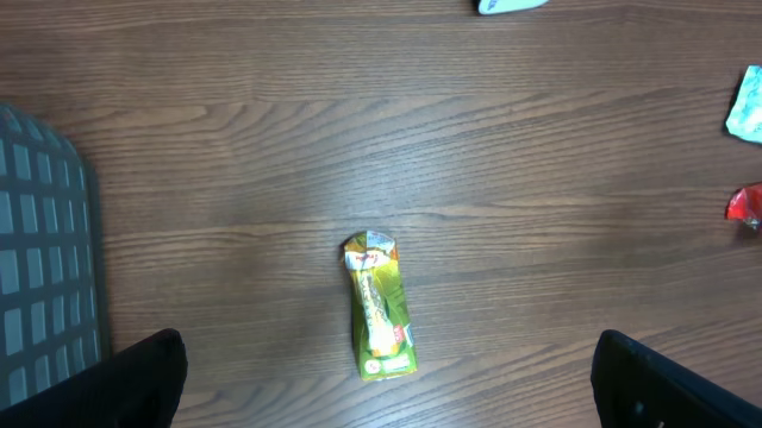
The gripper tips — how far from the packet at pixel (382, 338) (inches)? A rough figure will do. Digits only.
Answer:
11
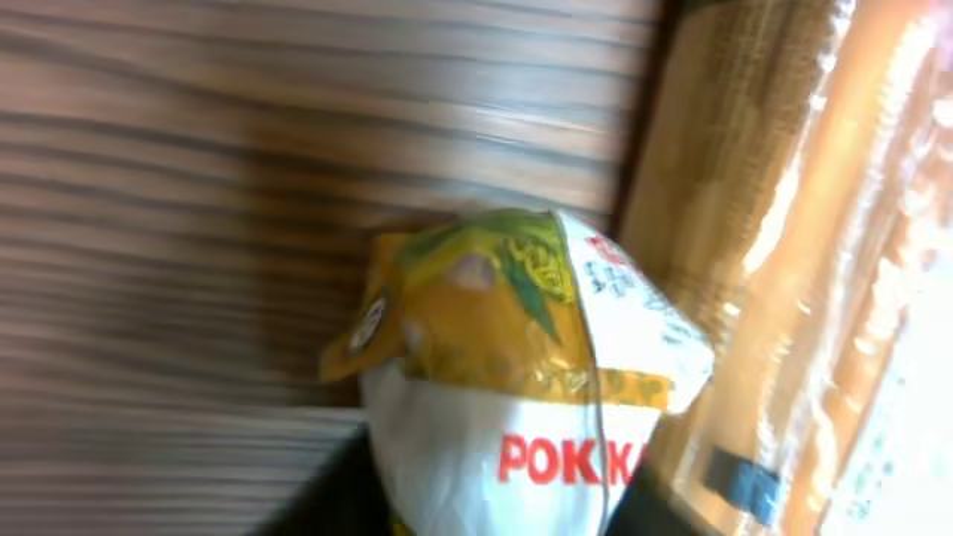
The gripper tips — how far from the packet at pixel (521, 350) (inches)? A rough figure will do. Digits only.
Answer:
2
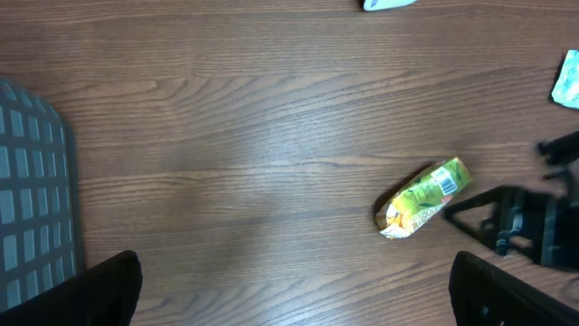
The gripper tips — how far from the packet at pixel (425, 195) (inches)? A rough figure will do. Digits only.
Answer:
14
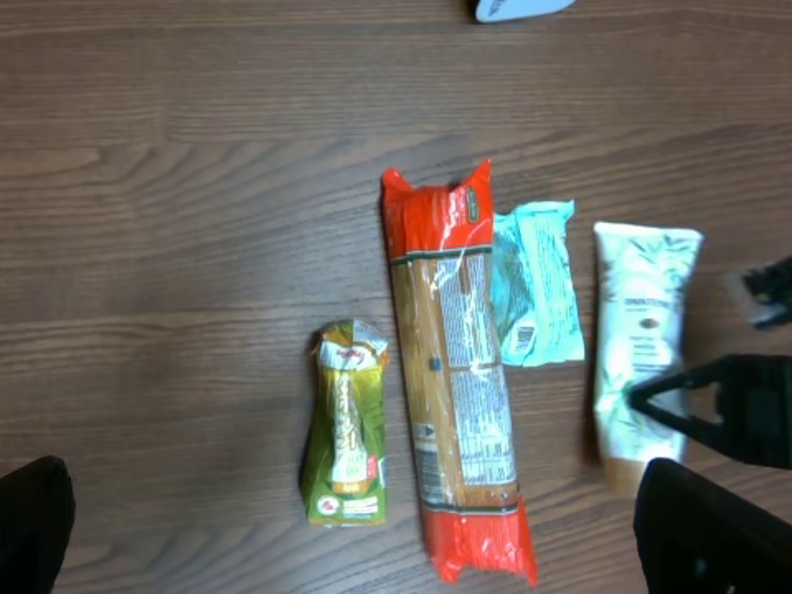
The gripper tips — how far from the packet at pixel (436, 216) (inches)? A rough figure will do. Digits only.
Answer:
12
